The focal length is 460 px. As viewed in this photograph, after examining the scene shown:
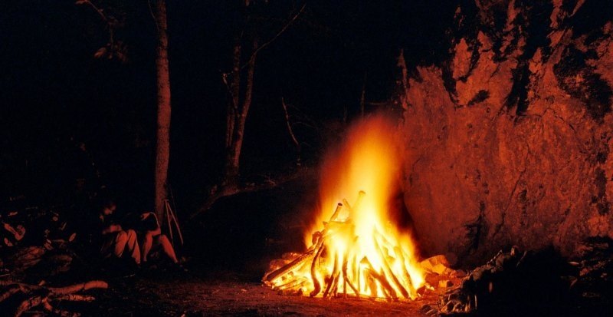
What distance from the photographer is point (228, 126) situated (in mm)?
11367

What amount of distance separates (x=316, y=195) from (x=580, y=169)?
6280 mm

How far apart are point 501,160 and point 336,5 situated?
5842 mm

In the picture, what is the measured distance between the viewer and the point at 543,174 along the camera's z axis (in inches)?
265

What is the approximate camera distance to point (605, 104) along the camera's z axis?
19.5ft

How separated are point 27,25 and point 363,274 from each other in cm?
1155

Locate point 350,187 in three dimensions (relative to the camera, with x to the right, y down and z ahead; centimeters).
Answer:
(92, 61, 956)

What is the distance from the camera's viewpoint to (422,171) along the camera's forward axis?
28.5ft

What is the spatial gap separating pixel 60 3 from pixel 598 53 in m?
13.0

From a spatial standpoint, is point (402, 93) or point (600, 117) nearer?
point (600, 117)

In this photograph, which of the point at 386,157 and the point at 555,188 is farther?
the point at 386,157

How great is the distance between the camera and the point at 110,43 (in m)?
10.5

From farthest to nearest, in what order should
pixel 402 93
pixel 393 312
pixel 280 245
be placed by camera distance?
pixel 280 245 > pixel 402 93 > pixel 393 312

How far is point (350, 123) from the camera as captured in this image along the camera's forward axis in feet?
34.5

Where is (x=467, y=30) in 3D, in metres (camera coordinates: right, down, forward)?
(2.75, -2.19, 7.82)

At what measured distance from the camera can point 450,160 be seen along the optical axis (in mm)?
8180

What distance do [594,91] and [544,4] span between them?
166 centimetres

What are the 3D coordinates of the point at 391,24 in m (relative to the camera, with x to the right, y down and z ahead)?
(1.76, -2.79, 9.50)

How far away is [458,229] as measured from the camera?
8.02 m

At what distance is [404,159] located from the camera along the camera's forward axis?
8.99m

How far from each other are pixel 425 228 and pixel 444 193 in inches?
32.7

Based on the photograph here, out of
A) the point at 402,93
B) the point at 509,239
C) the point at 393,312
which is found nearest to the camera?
the point at 393,312
